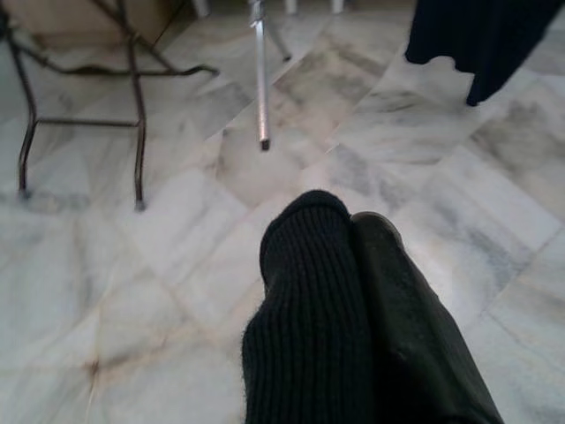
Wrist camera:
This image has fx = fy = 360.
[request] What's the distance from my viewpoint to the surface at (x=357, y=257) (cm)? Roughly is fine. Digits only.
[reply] 7
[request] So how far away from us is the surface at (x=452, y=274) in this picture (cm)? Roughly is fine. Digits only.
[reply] 77
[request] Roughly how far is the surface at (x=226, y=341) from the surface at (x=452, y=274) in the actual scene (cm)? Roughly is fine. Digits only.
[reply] 51
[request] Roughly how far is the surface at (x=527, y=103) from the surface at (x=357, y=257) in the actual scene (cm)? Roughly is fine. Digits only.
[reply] 120
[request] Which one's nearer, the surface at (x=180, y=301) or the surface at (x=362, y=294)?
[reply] surface at (x=362, y=294)
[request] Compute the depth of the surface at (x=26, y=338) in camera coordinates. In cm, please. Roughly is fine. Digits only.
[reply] 83
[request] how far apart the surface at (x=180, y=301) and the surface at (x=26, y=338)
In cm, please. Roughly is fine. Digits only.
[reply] 37
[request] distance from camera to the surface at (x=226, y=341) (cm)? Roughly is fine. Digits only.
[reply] 76
